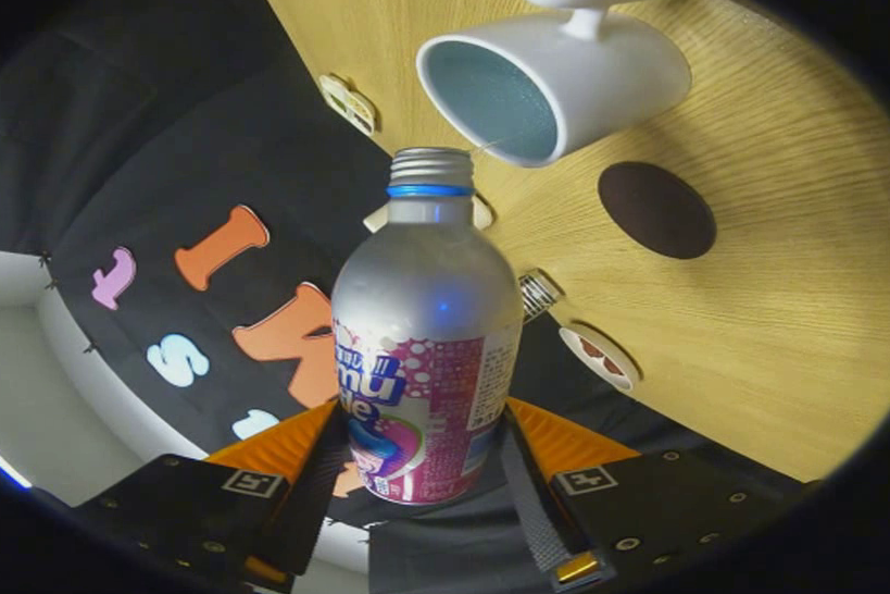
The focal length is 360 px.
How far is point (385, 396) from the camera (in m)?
0.10
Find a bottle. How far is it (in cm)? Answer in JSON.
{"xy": [426, 332], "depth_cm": 9.3}
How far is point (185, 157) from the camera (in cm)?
62.8
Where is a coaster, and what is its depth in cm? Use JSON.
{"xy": [656, 209], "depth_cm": 17.1}
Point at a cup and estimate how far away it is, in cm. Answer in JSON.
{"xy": [576, 71], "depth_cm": 7.0}
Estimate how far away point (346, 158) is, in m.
0.69
